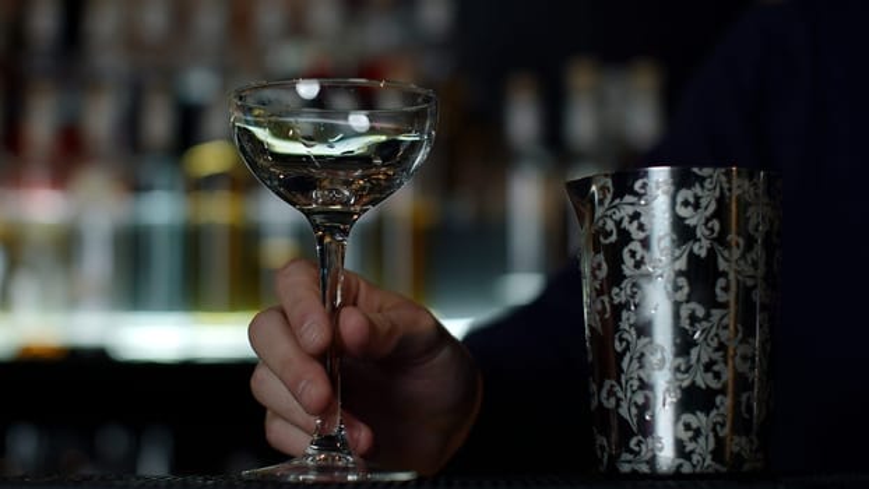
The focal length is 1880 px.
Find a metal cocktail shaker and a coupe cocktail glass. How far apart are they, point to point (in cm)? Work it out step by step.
Metal cocktail shaker: at (681, 315), depth ≈ 73.3 cm
Coupe cocktail glass: at (331, 193), depth ≈ 80.5 cm
Difference in the image plane ≈ 14.8 cm
Depth difference = 80.5 - 73.3 = 7.2 cm
Straight-line distance = √(difference in the image plane² + depth difference²) = √(14.8² + 7.2²) = 16.5 cm
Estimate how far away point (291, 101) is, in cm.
79.5
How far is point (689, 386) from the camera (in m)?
0.731
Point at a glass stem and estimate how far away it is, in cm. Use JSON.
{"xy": [331, 356], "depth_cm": 81.4}
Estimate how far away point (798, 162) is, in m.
1.215
